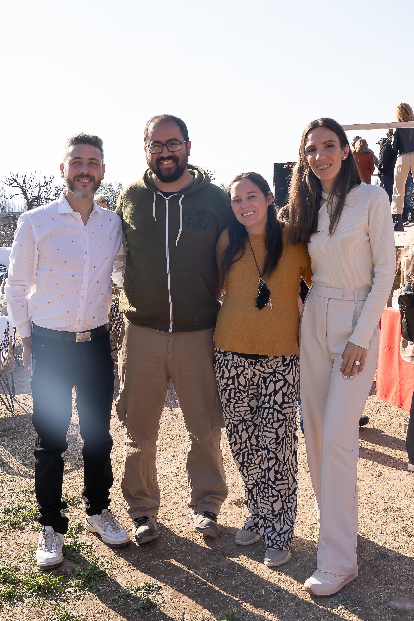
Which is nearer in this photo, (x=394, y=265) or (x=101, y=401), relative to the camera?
(x=394, y=265)

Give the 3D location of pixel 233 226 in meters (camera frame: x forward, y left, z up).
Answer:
(2.70, -0.14, 0.44)

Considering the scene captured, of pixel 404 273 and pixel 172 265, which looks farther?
pixel 404 273

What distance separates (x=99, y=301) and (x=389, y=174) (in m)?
6.80

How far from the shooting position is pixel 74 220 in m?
2.72

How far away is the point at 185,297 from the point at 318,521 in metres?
1.48

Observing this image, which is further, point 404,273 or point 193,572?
point 404,273

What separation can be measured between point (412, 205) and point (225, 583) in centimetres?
919

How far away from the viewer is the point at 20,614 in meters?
2.33

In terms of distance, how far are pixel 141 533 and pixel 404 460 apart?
2.20 metres

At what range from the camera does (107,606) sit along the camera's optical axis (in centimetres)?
237

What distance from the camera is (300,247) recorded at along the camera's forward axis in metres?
2.60

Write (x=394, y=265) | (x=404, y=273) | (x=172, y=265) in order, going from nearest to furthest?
(x=394, y=265)
(x=172, y=265)
(x=404, y=273)

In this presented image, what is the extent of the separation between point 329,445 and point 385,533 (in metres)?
1.01

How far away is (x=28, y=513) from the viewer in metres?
3.26

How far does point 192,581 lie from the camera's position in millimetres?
2553

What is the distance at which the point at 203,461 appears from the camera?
10.0 ft

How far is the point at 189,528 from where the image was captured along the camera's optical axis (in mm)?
3072

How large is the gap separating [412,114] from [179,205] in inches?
215

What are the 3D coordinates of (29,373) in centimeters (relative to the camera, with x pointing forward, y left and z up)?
(666, 229, -81)

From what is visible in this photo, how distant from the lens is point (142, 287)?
2.79 metres

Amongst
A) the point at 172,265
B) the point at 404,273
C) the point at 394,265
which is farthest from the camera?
the point at 404,273

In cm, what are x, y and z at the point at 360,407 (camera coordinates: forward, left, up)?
(237, -70, -44)
